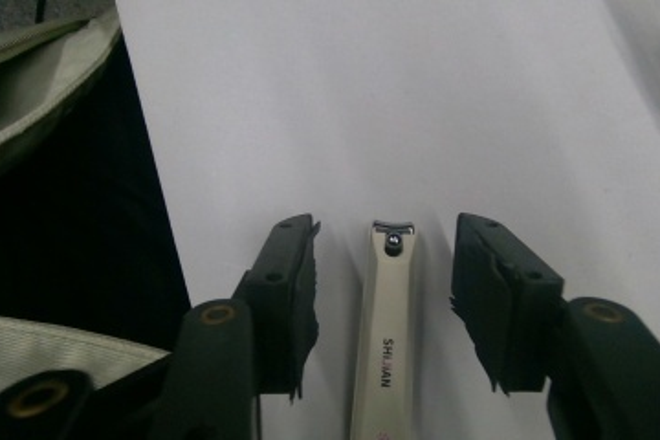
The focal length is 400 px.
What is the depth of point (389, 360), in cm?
9.6
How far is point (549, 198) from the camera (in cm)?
11.4
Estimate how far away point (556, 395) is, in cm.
6.4
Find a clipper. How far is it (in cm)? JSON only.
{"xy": [384, 369], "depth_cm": 9.6}
